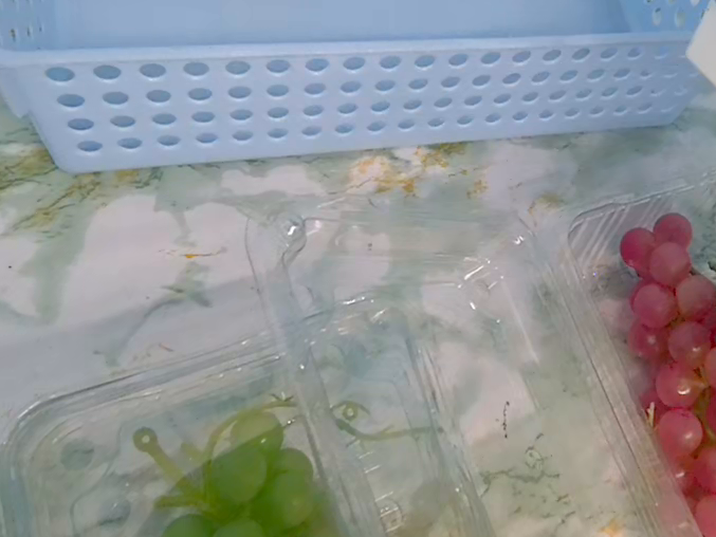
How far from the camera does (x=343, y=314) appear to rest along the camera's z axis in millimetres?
321

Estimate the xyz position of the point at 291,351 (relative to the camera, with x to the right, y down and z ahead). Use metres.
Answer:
(-0.025, 0.032, 0.312)

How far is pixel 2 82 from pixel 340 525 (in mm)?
195

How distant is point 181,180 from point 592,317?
20.1 centimetres

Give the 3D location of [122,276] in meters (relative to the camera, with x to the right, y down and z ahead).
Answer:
(-0.094, 0.002, 0.320)

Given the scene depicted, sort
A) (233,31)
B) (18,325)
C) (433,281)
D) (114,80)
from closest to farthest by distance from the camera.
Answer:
(114,80)
(18,325)
(433,281)
(233,31)

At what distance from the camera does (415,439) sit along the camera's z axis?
0.30 meters

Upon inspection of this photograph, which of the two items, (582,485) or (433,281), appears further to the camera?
(433,281)

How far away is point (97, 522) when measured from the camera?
28.1 centimetres

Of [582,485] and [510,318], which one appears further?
[510,318]

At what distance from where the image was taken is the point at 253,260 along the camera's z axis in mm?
327

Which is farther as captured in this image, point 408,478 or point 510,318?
point 510,318

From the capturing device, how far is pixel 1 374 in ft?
0.98

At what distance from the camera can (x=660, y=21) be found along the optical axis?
0.38 m

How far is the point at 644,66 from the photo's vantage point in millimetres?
321

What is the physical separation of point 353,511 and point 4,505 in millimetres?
122

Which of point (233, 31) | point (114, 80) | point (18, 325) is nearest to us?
point (114, 80)

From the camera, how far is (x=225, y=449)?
29.4cm

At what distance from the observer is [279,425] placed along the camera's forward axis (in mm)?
278

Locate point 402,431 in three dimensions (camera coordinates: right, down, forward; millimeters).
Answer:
(22, 64, 302)

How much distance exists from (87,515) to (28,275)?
3.72 inches

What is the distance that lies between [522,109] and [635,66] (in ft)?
0.19

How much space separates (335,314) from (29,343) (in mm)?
118
